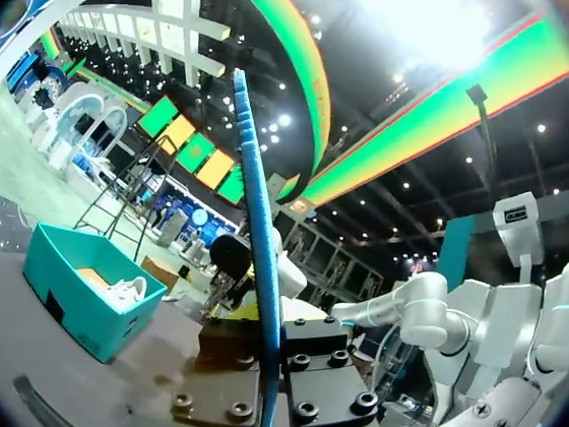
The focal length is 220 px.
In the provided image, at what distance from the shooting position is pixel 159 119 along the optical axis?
568.1 cm

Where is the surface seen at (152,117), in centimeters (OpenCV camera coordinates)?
(-427.0, -316.6, 555.3)

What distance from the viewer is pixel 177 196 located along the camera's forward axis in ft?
21.590

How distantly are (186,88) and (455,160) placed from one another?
7.856 meters

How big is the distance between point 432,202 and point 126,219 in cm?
813.1

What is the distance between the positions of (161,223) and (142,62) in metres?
5.585

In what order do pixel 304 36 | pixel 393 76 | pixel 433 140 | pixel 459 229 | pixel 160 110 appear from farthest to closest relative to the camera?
pixel 160 110
pixel 393 76
pixel 304 36
pixel 433 140
pixel 459 229

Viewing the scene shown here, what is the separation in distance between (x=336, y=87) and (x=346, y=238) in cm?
499.6

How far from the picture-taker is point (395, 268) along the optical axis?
733.9cm

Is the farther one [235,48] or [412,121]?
[235,48]

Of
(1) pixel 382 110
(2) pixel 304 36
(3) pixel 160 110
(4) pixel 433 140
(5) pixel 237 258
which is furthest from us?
(3) pixel 160 110

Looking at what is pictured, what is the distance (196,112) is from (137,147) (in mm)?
2406

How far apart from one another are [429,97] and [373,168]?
213.9 centimetres

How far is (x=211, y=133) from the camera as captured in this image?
22.986 ft

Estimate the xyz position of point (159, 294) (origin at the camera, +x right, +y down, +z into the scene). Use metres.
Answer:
(-0.356, 0.226, 0.504)

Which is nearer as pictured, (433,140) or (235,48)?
(433,140)

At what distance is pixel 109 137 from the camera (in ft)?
13.666

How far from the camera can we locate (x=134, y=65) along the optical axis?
4.863 m

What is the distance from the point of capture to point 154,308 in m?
0.537

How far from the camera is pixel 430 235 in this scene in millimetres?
5556

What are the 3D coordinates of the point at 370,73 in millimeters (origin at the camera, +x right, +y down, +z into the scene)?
(1647, -2706, 3269)

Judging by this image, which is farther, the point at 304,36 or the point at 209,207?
the point at 209,207

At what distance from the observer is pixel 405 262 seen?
7.138 metres
